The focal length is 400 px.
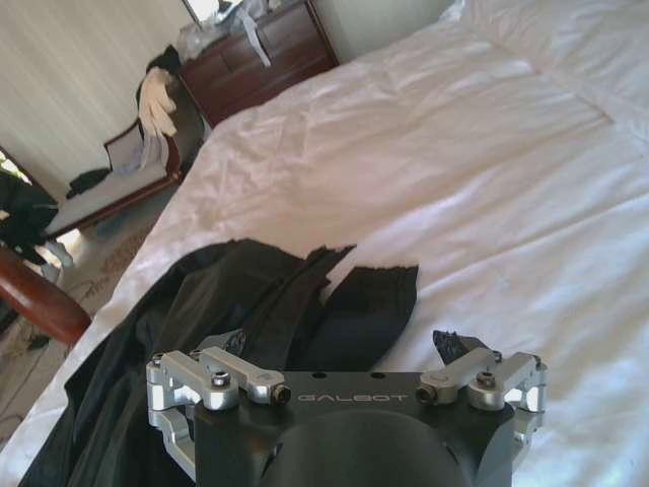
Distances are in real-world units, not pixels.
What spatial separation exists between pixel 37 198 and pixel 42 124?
847 mm

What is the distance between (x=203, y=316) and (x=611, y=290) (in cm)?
38.8

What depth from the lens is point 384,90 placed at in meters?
1.155

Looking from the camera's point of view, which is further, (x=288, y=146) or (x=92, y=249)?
(x=92, y=249)

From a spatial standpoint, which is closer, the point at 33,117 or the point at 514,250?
the point at 514,250

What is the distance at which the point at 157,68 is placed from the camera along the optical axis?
115.58 inches

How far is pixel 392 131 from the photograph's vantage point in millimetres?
875

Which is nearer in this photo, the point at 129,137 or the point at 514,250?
the point at 514,250

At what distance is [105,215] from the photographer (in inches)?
138.93

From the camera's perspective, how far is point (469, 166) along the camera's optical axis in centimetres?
63.1

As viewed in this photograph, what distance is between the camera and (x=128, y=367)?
530 mm

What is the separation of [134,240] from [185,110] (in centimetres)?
115.1

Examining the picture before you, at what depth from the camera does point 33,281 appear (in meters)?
0.922

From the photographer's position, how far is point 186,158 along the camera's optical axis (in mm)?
3297

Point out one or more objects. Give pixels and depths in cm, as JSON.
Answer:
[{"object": "jacket", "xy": [254, 294], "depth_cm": 40.9}]

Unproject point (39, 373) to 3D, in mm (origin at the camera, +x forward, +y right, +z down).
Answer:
(2192, -1564, 715)

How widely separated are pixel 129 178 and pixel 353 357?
3.401 metres

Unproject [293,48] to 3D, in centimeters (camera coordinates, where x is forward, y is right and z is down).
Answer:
(295.0, -19.4, -147.7)
